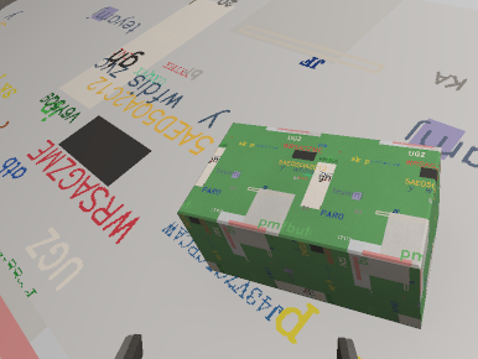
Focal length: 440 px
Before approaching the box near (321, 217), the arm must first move 3 cm to the right and 3 cm up.
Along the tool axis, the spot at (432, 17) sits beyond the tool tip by 22 cm.
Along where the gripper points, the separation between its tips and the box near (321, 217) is 3 cm.
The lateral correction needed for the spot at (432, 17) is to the right.
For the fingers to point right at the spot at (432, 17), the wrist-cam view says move up.
